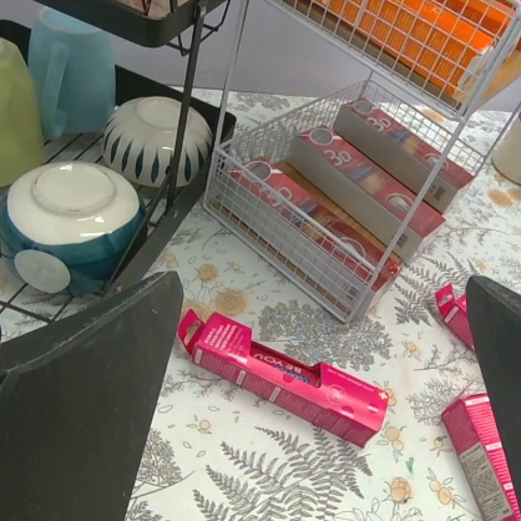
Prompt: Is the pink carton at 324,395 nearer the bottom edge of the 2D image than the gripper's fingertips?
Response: Yes.

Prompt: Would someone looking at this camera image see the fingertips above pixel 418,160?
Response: No.

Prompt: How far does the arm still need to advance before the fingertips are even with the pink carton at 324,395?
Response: 2.3 in forward.

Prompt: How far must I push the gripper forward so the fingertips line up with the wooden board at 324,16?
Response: 10.1 in.

